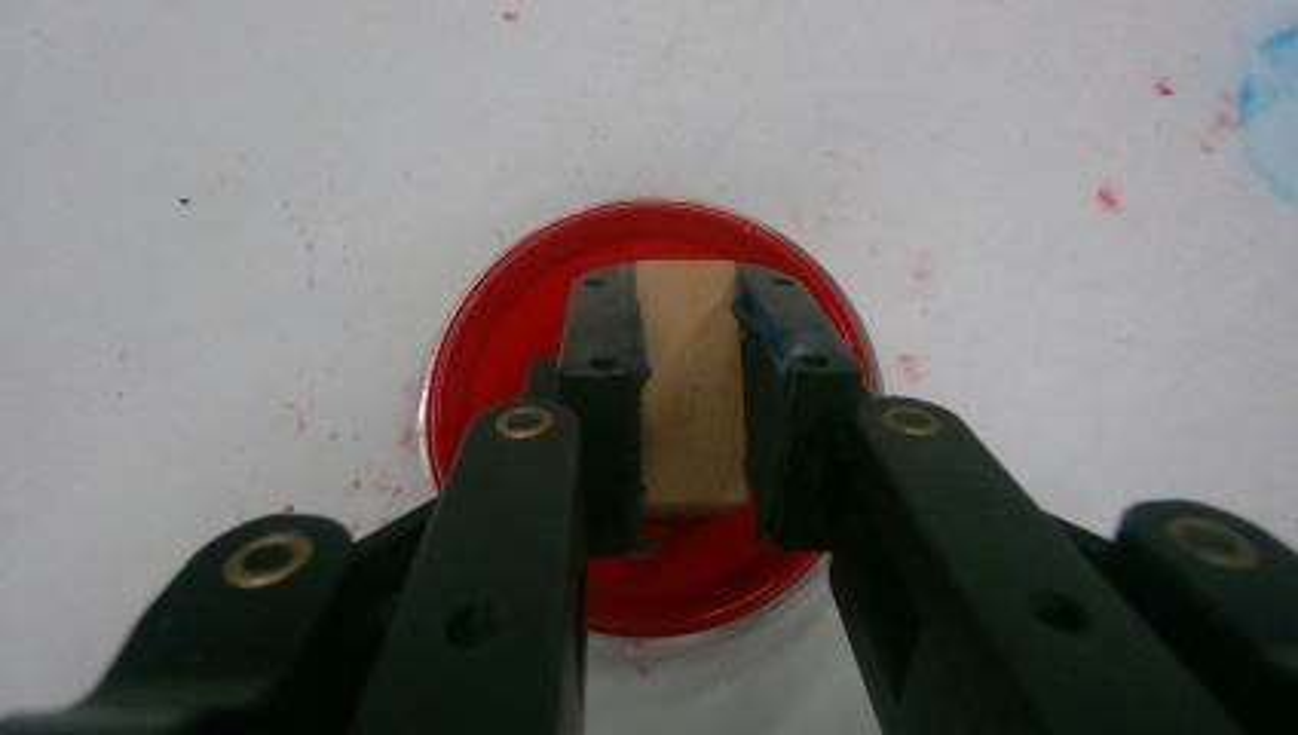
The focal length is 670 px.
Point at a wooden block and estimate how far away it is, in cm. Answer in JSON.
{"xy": [690, 405], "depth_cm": 10.1}
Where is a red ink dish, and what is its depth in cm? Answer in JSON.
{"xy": [714, 574], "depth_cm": 10.6}
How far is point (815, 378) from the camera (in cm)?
8.1
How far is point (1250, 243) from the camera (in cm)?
12.8
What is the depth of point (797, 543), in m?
0.088
